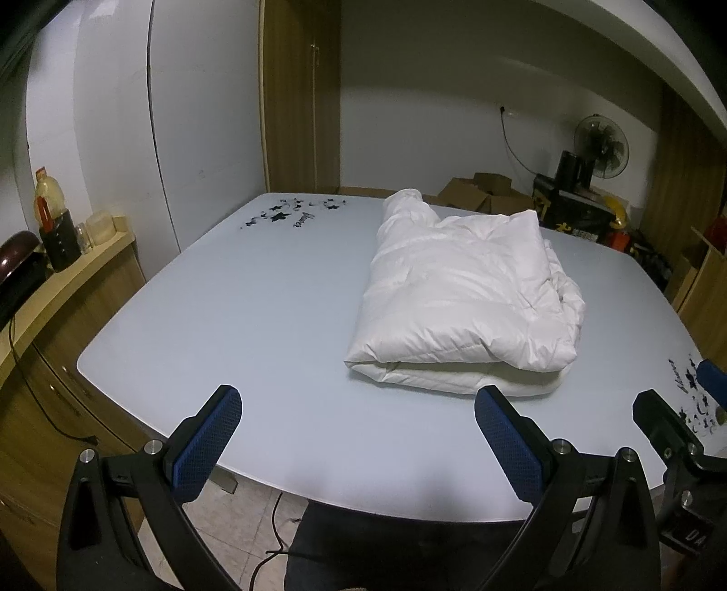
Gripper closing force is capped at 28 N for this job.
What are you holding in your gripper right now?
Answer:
Nothing, it's empty
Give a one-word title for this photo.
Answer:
Bedding
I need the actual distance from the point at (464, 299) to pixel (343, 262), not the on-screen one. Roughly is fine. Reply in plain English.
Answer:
About 10 inches, straight-line.
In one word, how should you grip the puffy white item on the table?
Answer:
Gently
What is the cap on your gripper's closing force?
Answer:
The closing force is capped at 28 N.
